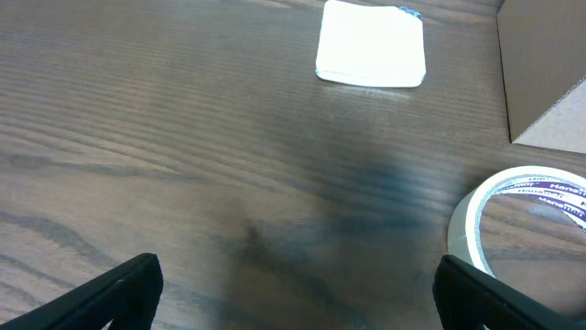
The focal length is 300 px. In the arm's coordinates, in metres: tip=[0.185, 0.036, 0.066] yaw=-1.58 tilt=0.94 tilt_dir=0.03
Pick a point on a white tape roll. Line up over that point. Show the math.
White tape roll: at (548, 183)
Spot straight below the gripper: (300, 292)
Gap right in the image ≈ 0.140 m
Gap up in the image ≈ 0.054 m
Image right, in the arm's axes = (cos(yaw), sin(yaw)) = (cos(-1.58), sin(-1.58)) = (-0.009, -1.000)
Image up, in the arm's axes = (-sin(yaw), cos(yaw)) = (1.000, -0.009)
Move = gap right × image right + gap up × image up = 0.140 × (-0.009, -1.000) + 0.054 × (1.000, -0.009) = (0.053, -0.140) m
New position = tip + move = (0.185, 0.036) + (0.053, -0.140) = (0.238, -0.104) m
Length of the move = √(0.053² + (-0.140)²) = 0.150 m
Lined up before the move (within 0.02 m)? 0.150 ≥ 0.02, so no
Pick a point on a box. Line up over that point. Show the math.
Box: at (542, 24)
Spot straight below the gripper: (300, 292)
Gap right in the image ≈ 0.158 m
Gap up in the image ≈ 0.156 m
Image right, in the arm's axes = (cos(yaw), sin(yaw)) = (cos(-1.58), sin(-1.58)) = (-0.009, -1.000)
Image up, in the arm's axes = (-sin(yaw), cos(yaw)) = (1.000, -0.009)
Move = gap right × image right + gap up × image up = 0.158 × (-0.009, -1.000) + 0.156 × (1.000, -0.009) = (0.155, -0.159) m
New position = tip + move = (0.185, 0.036) + (0.155, -0.159) = (0.340, -0.123) m
Length of the move = √(0.155² + (-0.159)²) = 0.222 m
Lined up before the move (within 0.02 m)? 0.222 ≥ 0.02, so no
